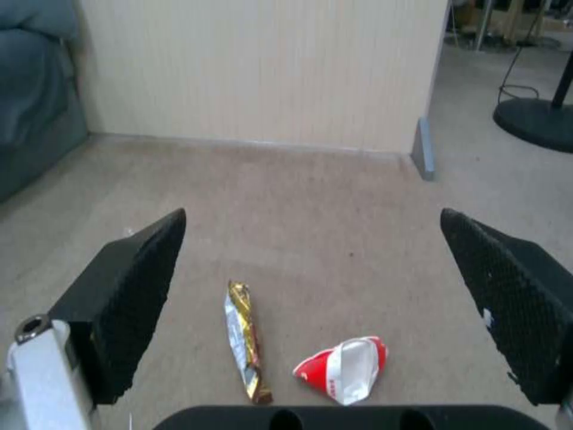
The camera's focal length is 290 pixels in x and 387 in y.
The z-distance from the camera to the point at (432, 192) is 90 cm.
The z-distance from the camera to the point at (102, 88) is 107 cm.
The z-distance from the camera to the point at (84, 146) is 105 cm.
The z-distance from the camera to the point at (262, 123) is 108 cm.
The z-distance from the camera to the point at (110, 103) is 109 cm.
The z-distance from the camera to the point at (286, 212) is 81 cm.
